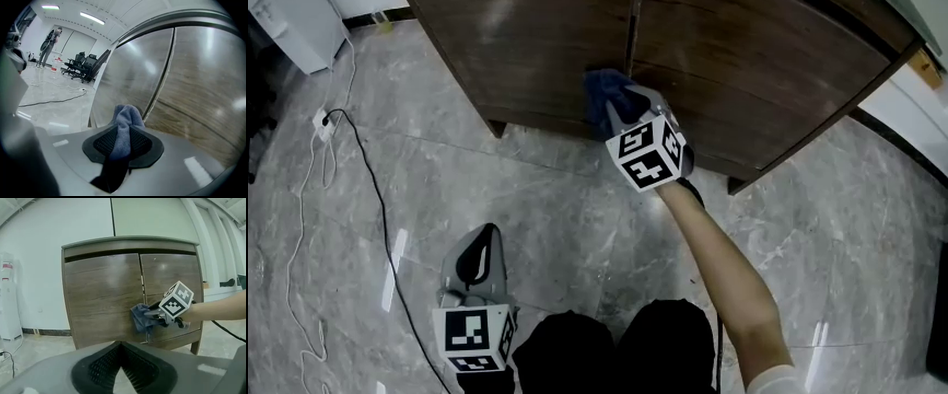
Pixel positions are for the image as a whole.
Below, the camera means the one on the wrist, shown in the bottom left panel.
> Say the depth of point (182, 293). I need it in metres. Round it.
0.22 metres
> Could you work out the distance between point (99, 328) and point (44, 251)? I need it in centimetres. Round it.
124 centimetres
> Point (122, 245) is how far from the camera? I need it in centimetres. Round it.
38 centimetres
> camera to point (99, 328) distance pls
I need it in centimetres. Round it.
38 centimetres
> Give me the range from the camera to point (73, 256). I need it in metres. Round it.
0.36 metres
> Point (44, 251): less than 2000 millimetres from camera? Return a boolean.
true
